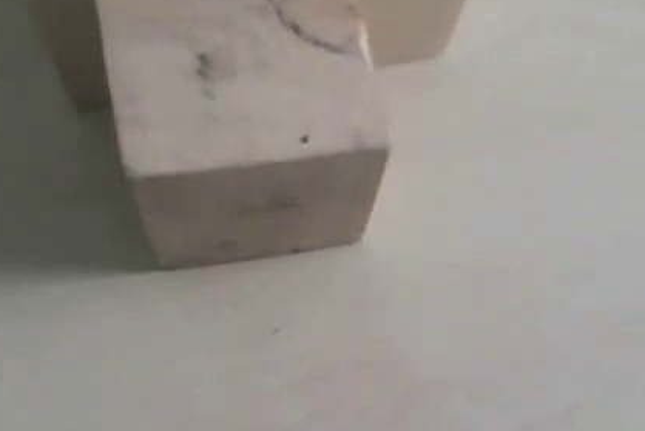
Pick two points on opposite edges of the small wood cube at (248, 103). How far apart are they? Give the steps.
Real size ≈ 4.0 cm
Opposite edges: (114, 124), (378, 83)
Size in the image = √((378 − 114)² + (124 − 83)²) = 267 px
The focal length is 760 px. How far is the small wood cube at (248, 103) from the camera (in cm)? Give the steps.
Depth = focal length × real size / size in the image = 760 × 4.0 / 267 = 11.4 cm
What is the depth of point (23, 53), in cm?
15.5
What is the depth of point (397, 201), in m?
0.152
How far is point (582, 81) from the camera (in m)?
0.164
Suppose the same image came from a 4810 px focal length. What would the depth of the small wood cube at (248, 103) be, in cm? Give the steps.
Depth = focal length × real size / size in the image = 4810 × 4.0 / 267 = 72.1 cm
